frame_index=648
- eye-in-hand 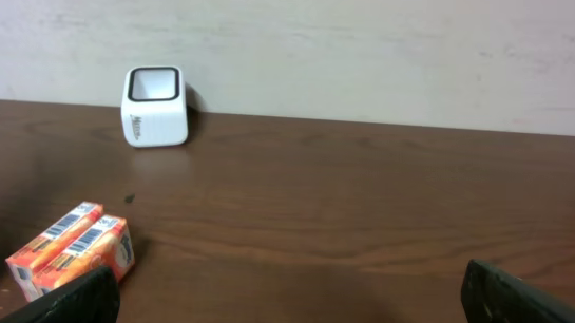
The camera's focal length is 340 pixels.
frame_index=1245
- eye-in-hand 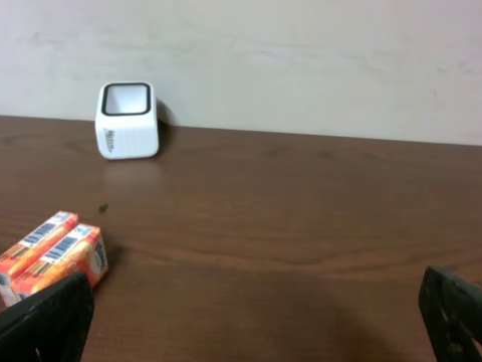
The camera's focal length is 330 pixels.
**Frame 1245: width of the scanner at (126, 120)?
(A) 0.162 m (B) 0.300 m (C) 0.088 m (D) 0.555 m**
(C) 0.088 m

